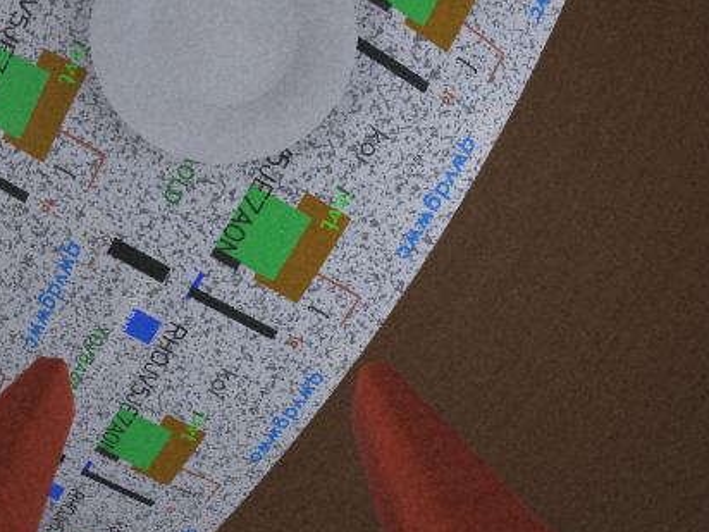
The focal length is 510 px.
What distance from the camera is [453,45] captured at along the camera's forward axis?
13.39 inches

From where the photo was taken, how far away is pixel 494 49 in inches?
13.69

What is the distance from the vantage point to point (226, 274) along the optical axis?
0.36m

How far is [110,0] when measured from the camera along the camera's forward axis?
26.7 centimetres

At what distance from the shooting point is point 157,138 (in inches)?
11.90

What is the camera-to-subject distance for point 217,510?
428 mm

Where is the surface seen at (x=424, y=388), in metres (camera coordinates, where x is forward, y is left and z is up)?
(1.165, -0.171, -0.283)

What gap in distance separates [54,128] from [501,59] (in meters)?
0.33

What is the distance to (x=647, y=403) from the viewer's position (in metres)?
1.40

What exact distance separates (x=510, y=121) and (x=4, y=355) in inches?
38.78

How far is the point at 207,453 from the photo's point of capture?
15.89 inches

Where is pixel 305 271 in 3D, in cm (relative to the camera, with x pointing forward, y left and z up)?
(36.8, 3.6, -0.4)

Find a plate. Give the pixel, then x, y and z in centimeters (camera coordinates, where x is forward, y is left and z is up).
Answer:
(222,33), at (29.9, 8.1, 15.3)
